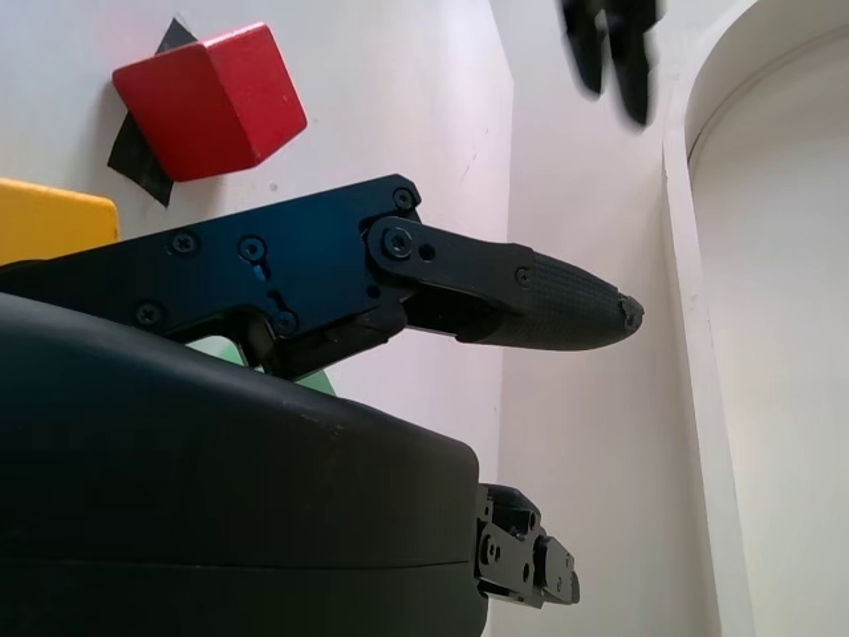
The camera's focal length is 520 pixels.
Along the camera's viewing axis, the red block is 19.5 centimetres out.
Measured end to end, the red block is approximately 6.5 centimetres.
